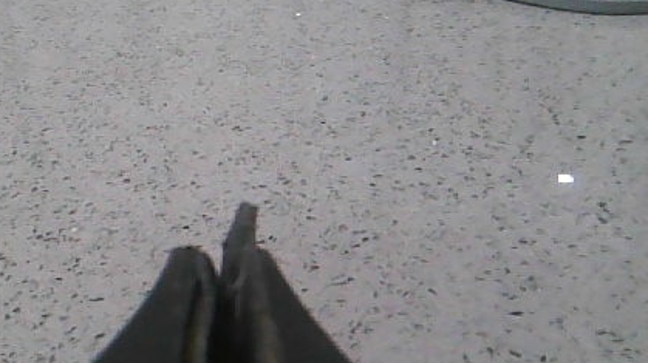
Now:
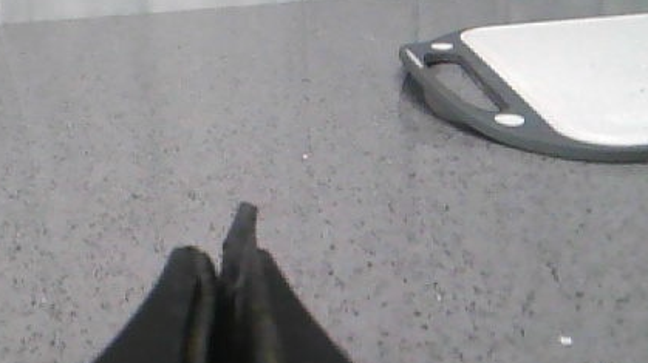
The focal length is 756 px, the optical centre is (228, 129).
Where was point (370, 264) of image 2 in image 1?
[364, 114]
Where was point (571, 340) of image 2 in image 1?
[571, 179]
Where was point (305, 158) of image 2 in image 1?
[298, 15]
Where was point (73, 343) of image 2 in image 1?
[56, 189]
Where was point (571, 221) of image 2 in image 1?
[574, 69]
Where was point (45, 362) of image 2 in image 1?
[27, 206]
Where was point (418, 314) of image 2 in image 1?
[412, 158]
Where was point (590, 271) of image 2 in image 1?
[592, 115]
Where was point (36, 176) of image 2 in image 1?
[16, 36]
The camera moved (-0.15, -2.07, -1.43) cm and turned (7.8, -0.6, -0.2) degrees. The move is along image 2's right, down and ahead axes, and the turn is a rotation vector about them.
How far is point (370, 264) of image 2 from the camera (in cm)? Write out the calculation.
Match in image 1: (364, 114)
Lens distortion: small
With the camera's turn undone = (364, 114) rotated by (-7.8, 0.6, 0.2) degrees = (373, 218)
Parallax in y = 218 - 264 = -46 px
Pixels from centre = 218 - 129 = 89 px
Depth = (focal length * move down - pixels from centre * move ahead) / parallax = (756 * (-2.07) - 89 * (-1.43)) / (-46) = (-1564.92 - (-127.27)) / (-46) = -1437.65 / (-46) = 31.3 cm
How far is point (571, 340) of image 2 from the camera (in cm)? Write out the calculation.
Match in image 1: (571, 179)
Lens distortion: small
With the camera's turn undone = (571, 179) rotated by (-7.8, 0.6, 0.2) degrees = (587, 286)
Parallax in y = 286 - 340 = -54 px
Pixels from centre = 286 - 129 = 157 px
Depth = (focal length * move down - pixels from centre * move ahead) / parallax = (756 * (-2.07) - 157 * (-1.43)) / (-54) = (-1564.92 - (-224.51)) / (-54) = -1340.41 / (-54) = 24.8 cm
